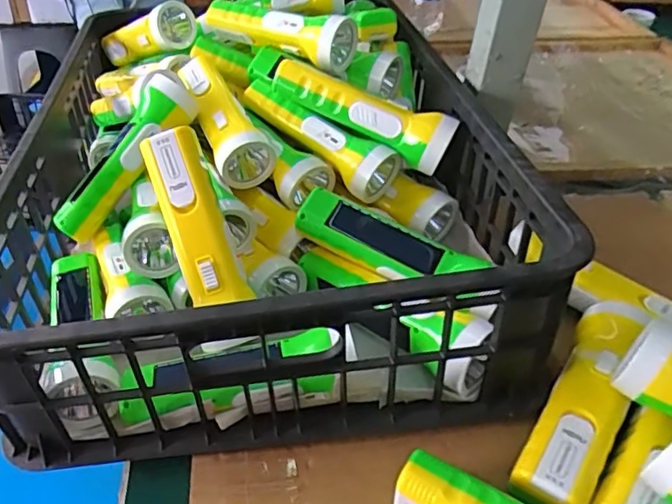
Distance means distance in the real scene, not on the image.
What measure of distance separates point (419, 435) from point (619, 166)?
1.451 feet

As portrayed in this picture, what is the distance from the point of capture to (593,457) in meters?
0.375

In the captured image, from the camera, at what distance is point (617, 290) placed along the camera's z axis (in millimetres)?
491

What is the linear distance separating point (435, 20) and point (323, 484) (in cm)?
87.7

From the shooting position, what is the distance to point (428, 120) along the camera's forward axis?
0.503m

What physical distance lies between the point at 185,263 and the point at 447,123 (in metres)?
0.248

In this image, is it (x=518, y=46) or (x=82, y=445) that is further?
(x=518, y=46)

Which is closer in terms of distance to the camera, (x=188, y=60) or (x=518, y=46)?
(x=518, y=46)

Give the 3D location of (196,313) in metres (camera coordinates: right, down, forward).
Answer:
(-0.078, 0.034, 0.316)

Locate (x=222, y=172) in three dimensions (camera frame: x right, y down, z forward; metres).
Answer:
(-0.102, -0.071, 0.503)

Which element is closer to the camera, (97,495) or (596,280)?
(596,280)

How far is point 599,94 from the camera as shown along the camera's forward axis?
2.929ft

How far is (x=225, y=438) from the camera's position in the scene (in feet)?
1.302

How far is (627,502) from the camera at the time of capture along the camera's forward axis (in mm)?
359

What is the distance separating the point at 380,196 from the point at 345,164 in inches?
1.84

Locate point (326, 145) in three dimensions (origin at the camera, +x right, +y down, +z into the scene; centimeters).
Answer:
(-0.9, -9.6, 52.3)

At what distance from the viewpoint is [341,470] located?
395 mm

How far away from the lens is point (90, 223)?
491 millimetres

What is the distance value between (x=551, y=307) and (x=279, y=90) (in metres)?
0.307

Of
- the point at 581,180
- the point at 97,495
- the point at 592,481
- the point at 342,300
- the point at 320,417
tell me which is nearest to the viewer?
the point at 342,300

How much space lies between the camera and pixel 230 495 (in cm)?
37.9

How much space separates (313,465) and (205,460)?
0.242ft

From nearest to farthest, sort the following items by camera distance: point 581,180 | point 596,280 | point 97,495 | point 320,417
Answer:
point 320,417, point 596,280, point 581,180, point 97,495
